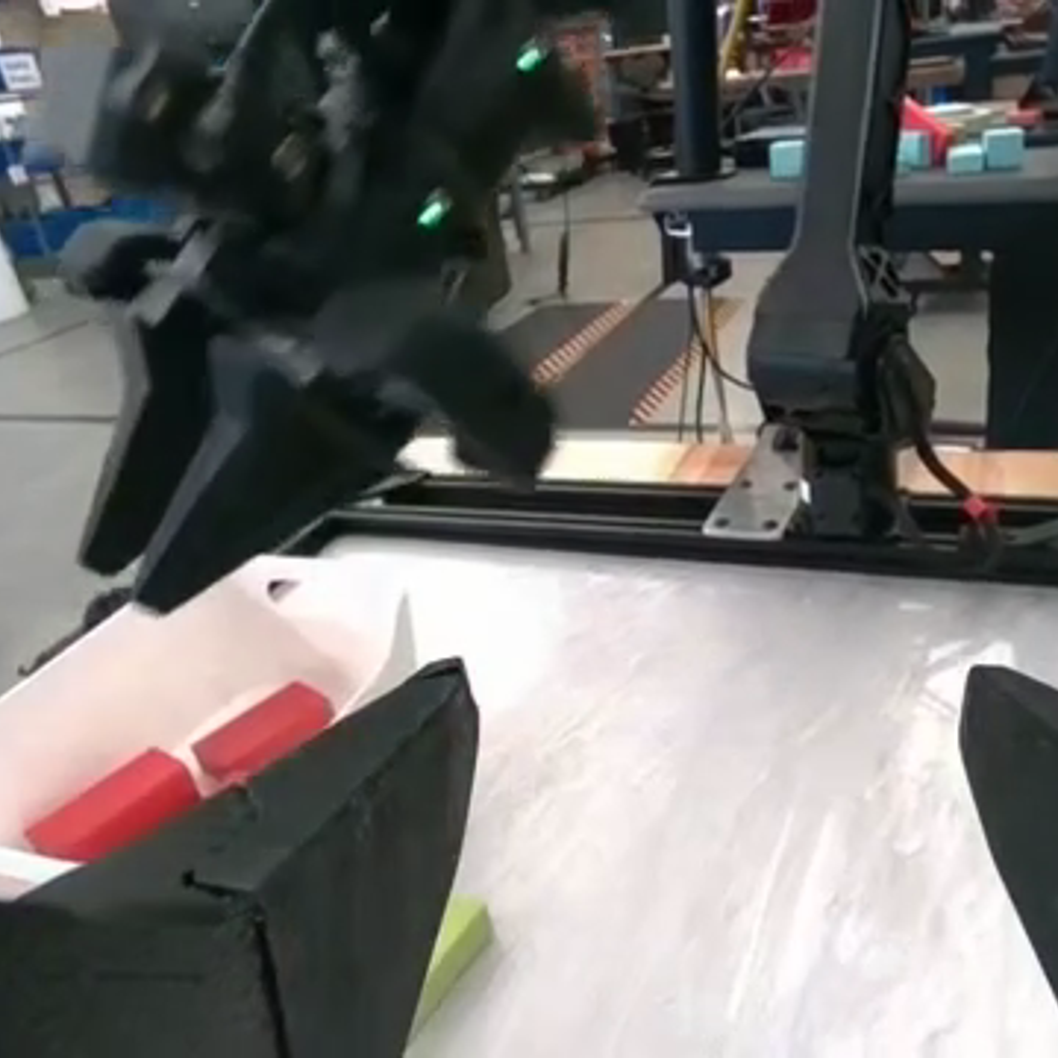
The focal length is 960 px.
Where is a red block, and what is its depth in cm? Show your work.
Pixel: (292, 715)
Edges: (203, 772), (322, 696)
Span in pixels = √((322 − 203)² + (772 − 696)²) = 141 px
Real span ≈ 6.4 cm
Distance from the camera = focal length × real span / span in pixels = 960 × 6.4 / 141 = 43.6 cm
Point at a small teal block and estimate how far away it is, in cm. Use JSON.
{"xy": [1003, 142], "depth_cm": 86.0}
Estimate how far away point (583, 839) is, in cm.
40.2
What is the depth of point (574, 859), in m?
0.393
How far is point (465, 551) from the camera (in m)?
0.646
